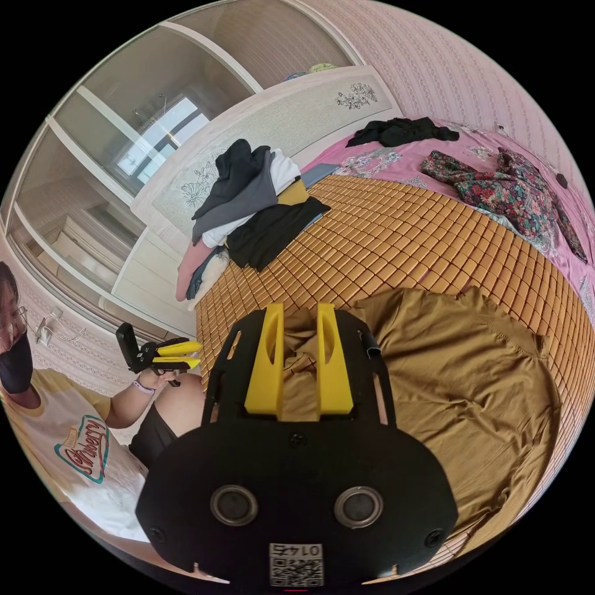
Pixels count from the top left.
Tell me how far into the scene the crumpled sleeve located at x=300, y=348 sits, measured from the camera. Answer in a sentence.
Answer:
That's 12.3 in.
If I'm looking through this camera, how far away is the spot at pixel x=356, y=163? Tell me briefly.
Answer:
Looks like 24.9 in.
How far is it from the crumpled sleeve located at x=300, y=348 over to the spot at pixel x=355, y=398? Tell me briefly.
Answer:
10.1 in or so.
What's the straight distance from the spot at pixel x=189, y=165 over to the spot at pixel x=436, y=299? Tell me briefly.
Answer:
~44.6 in
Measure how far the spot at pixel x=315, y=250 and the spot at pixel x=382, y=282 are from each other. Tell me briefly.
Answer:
approx 8.4 in
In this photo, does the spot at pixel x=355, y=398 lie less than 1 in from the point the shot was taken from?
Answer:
no
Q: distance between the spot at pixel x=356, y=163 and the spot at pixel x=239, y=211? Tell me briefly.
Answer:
Close to 24.1 in.
